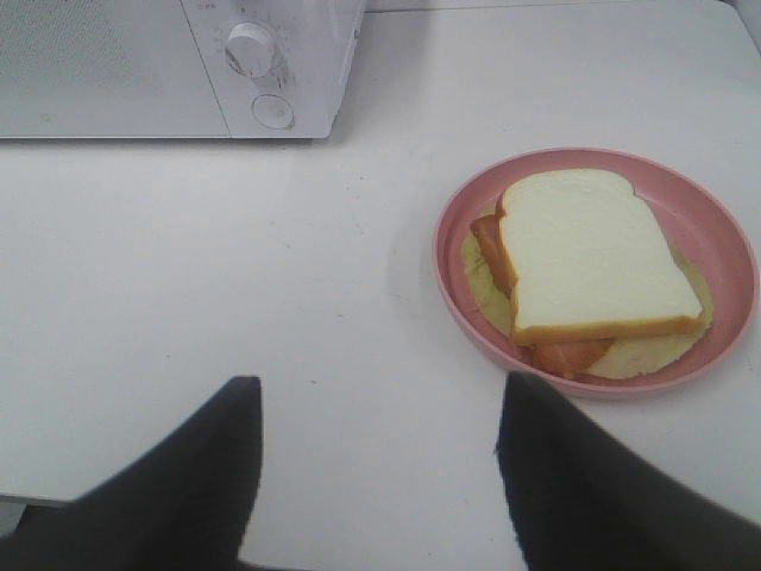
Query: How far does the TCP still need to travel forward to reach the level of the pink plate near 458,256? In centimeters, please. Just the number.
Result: 30.0
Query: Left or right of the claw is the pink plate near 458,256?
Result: right
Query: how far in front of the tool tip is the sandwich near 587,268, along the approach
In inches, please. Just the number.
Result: 9.5
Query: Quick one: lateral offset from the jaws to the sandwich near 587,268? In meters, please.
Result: 0.134 right
